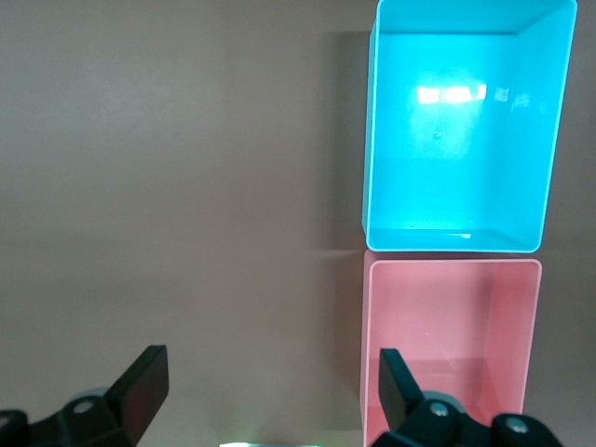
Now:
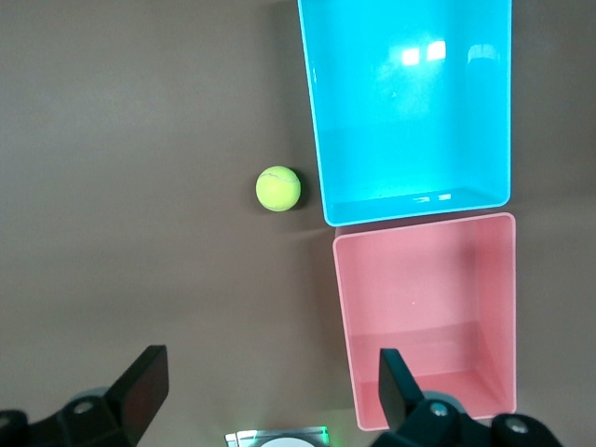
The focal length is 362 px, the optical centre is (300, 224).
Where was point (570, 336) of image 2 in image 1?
[570, 384]
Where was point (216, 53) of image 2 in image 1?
[278, 69]
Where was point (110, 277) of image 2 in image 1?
[132, 270]
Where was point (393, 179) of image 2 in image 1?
[426, 212]
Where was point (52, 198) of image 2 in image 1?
[88, 184]
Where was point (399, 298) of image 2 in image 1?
[415, 327]
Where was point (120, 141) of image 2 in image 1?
[168, 137]
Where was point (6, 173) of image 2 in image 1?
[46, 152]
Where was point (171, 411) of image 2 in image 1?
[170, 413]
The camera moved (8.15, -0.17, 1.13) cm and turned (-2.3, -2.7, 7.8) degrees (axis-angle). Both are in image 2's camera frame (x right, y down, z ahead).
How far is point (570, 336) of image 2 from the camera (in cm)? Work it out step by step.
In image 1: (570, 384)
Lens distortion: small
With the camera's turn undone = (570, 384) rotated by (2.3, 2.7, -7.8) degrees = (612, 333)
Parallax in x = 612 - 570 = 42 px
Pixels from centre = 612 - 300 = 312 px
Depth = (focal length * move right - pixels from centre * move ahead) / parallax = (362 * 8.15 - 312 * 1.13) / 42 = (2950.3 - 352.56) / 42 = 2597.74 / 42 = 61.9 cm
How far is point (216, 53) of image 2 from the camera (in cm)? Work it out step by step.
In image 1: (278, 69)
Lens distortion: small
With the camera's turn undone = (278, 69) rotated by (2.3, 2.7, -7.8) degrees = (273, 55)
Parallax in x = 273 - 216 = 57 px
Pixels from centre = 273 - 300 = -27 px
Depth = (focal length * move right - pixels from centre * move ahead) / parallax = (362 * 8.15 - (-27) * 1.13) / 57 = (2950.3 - (-30.51)) / 57 = 2980.81 / 57 = 52.3 cm
